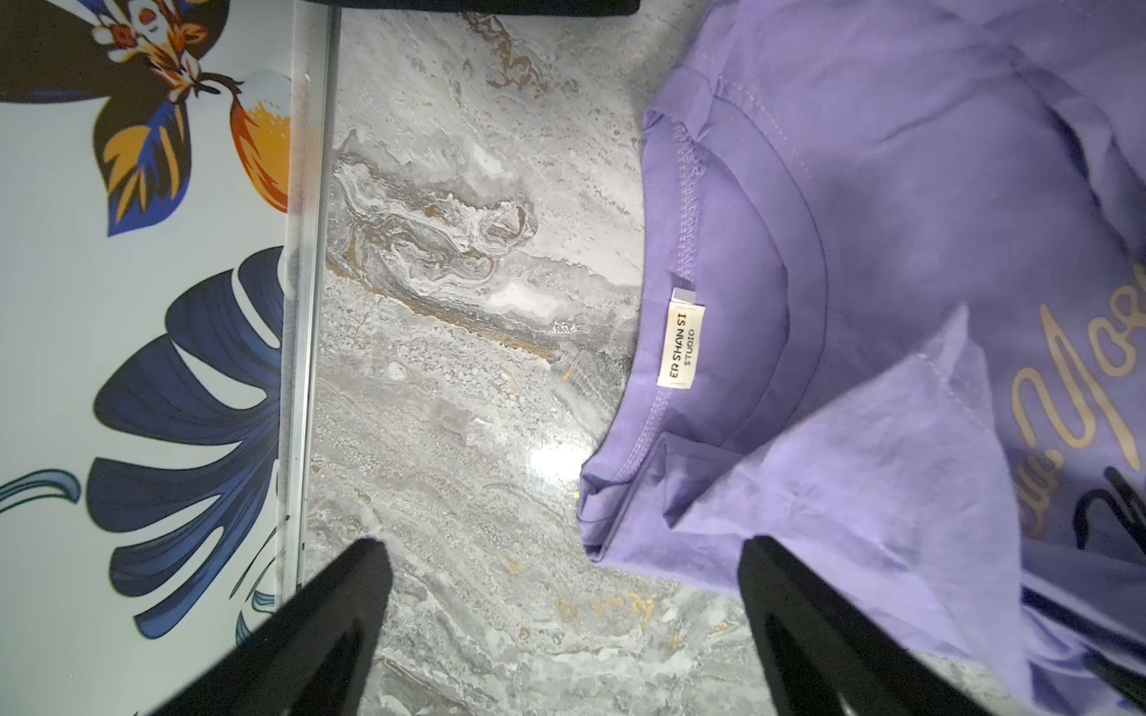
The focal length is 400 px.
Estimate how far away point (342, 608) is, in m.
0.075
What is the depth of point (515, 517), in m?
0.233
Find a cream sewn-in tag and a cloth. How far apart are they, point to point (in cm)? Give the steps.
Cream sewn-in tag: pixel (686, 314), depth ~ 19.2 cm
Cloth: pixel (897, 155), depth ~ 16.6 cm
Gap across the image ~ 10.0 cm
Depth gap = 19.2 - 16.6 = 2.6 cm
Total distance = sqrt(gap across the image**2 + depth gap**2) = sqrt(10.0**2 + 2.6**2) = 10.3 cm
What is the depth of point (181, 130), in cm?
18.6
